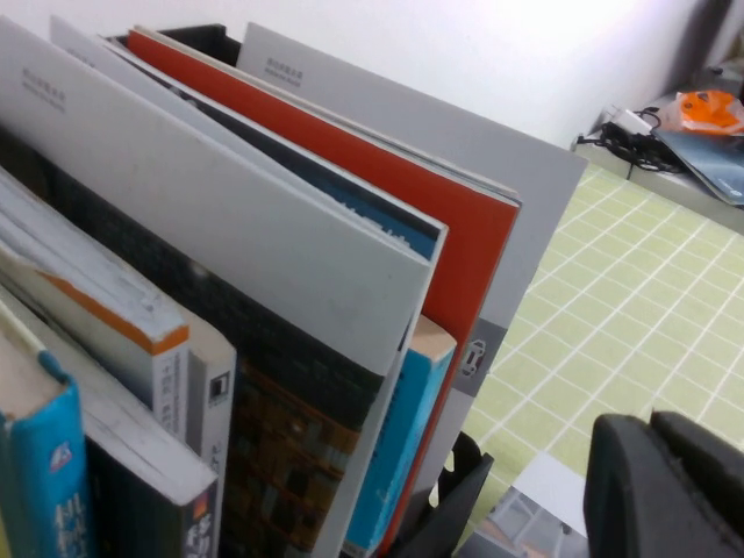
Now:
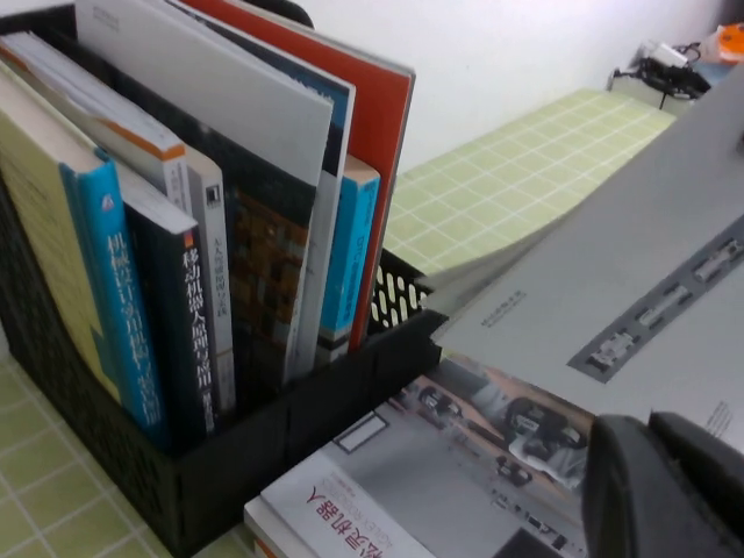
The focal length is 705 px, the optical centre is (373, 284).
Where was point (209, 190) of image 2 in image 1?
[215, 381]
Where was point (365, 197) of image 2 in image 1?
[437, 375]
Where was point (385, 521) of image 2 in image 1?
out of view
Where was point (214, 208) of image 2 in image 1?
[218, 405]
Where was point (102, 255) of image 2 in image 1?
[45, 534]
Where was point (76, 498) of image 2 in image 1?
out of view
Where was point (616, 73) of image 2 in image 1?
[580, 140]
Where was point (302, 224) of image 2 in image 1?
[353, 426]
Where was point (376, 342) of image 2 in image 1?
[413, 542]
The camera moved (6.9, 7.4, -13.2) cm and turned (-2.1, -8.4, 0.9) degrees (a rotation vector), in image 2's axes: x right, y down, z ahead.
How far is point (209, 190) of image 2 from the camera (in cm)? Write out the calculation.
Match in image 1: (215, 381)
Lens distortion: small
Without the rotation = (215, 381) rotated by (2.1, 8.4, -0.9) degrees = (323, 355)
Parallax in y = 355 - 190 = 165 px
Pixels from centre = 355 - 284 = 71 px
Depth = (focal length * move down - pixels from centre * move ahead) / parallax = (705 * 7.4 - 71 * (-13.2)) / 165 = (5217 - (-937.2)) / 165 = 6154.2 / 165 = 37.3 cm
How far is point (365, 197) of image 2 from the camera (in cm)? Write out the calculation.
Match in image 1: (437, 375)
Lens distortion: small
Without the rotation = (437, 375) rotated by (2.1, 8.4, -0.9) degrees = (544, 349)
Parallax in x = 544 - 365 = 179 px
Pixels from centre = 544 - 373 = 171 px
Depth = (focal length * move right - pixels from centre * move ahead) / parallax = (705 * 6.9 - 171 * (-13.2)) / 179 = (4864.5 - (-2257.2)) / 179 = 7121.7 / 179 = 39.8 cm
